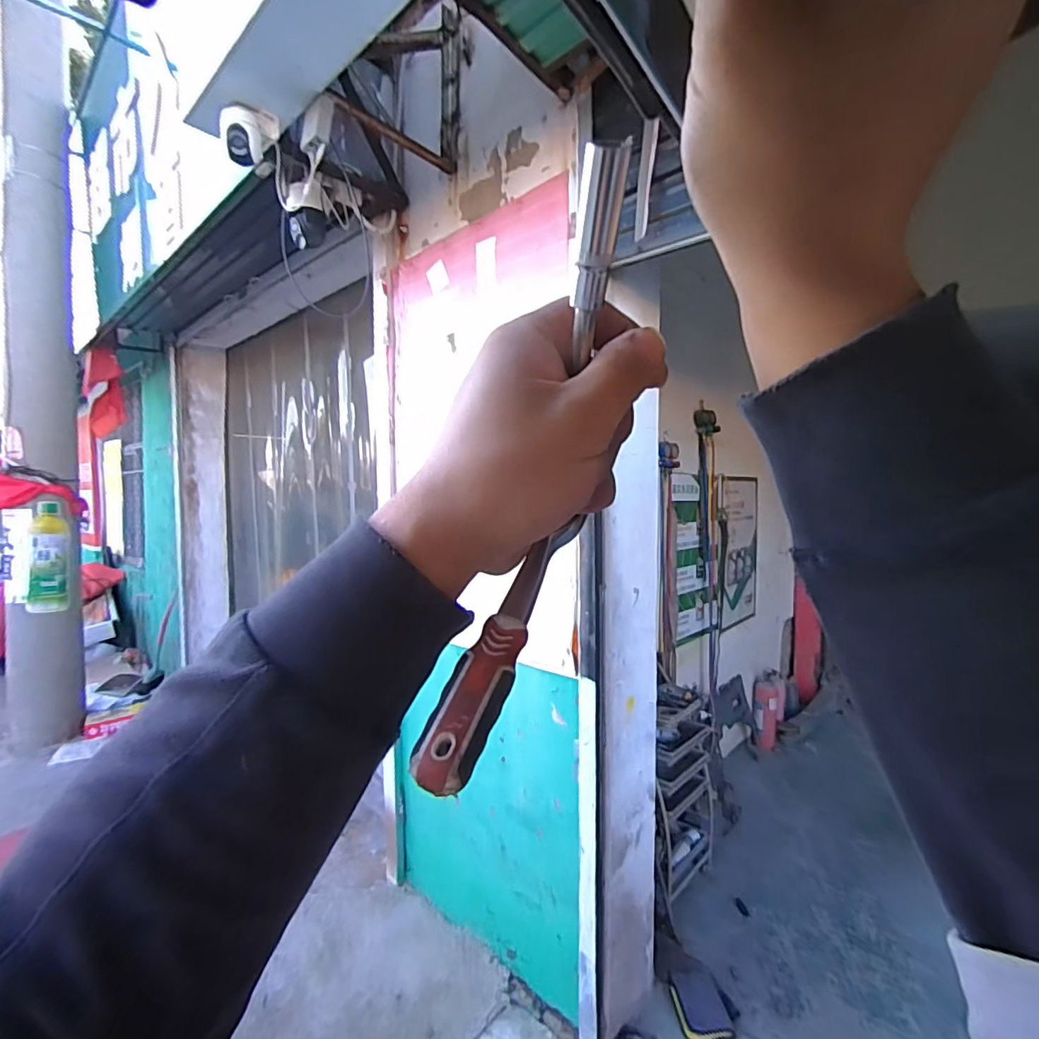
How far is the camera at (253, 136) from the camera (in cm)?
145.0
